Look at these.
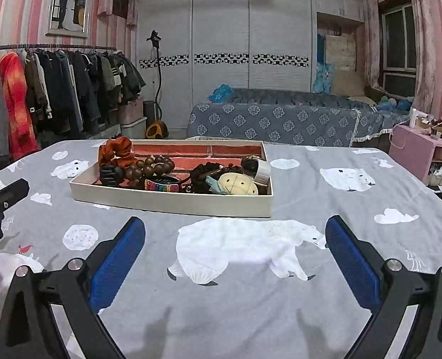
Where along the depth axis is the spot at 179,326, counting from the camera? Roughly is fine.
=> 0.15m
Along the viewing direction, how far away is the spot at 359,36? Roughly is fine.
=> 2.58m
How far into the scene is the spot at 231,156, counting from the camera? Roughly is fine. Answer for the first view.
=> 0.50m
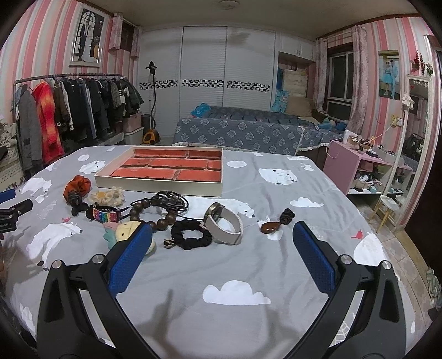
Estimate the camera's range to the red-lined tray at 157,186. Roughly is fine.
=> 0.36m
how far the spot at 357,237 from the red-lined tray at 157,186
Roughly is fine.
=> 0.43m
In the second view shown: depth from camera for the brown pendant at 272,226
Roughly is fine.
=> 0.28m
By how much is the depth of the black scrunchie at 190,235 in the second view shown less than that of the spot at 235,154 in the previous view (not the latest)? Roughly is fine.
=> 0.24m
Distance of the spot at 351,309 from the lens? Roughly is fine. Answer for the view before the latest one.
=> 0.15m
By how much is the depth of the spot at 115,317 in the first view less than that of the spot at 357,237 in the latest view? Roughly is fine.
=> 0.08m
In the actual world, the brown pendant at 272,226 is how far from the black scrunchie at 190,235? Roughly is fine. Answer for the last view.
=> 0.14m
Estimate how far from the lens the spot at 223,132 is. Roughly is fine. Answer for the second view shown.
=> 1.61m
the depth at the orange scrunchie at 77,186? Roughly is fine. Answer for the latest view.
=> 0.29m
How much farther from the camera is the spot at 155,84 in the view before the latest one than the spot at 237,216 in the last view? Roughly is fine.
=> 3.08m
